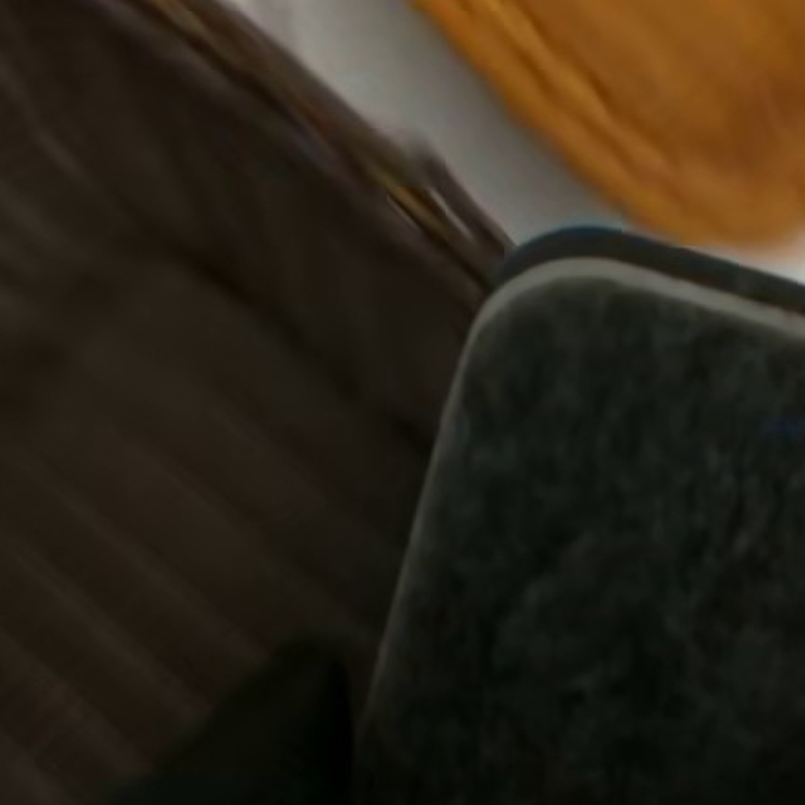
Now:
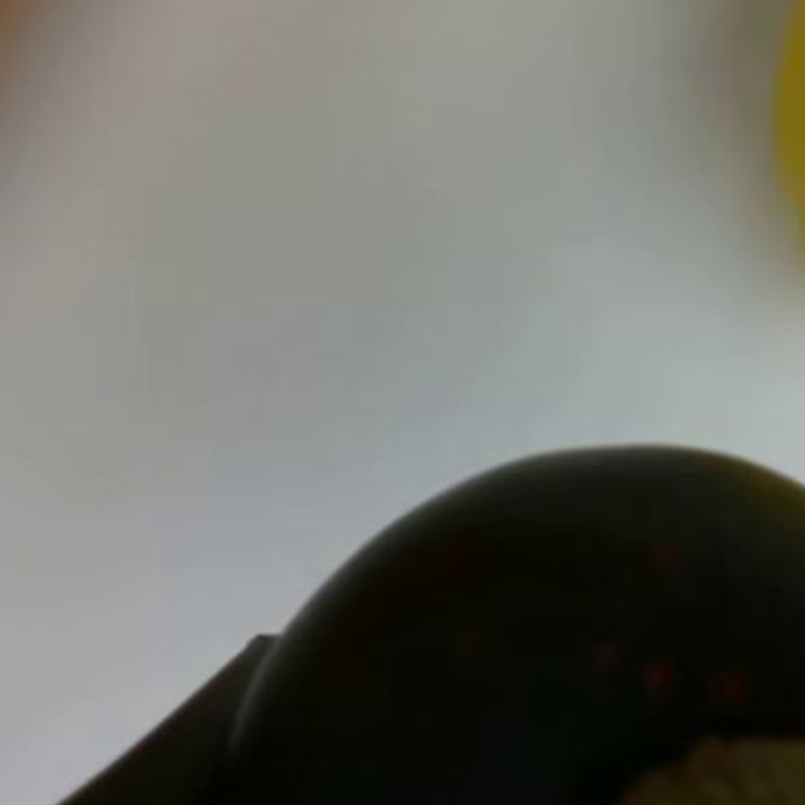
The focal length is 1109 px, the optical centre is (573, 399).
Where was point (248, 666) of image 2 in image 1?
on the gripper
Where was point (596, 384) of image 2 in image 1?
out of view
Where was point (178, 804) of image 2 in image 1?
on the gripper
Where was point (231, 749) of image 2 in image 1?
on the gripper
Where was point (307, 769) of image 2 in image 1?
on the gripper
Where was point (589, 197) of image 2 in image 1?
out of view
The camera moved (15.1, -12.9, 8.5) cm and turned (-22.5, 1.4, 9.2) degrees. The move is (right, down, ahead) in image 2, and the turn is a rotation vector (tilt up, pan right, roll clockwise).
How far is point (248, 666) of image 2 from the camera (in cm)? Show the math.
In image 1: it moves with the camera, so can't triangulate
Estimated depth ≈ 11.1 cm
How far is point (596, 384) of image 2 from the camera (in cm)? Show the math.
In image 1: out of view, so can't triangulate
Estimated depth ≈ 19.9 cm
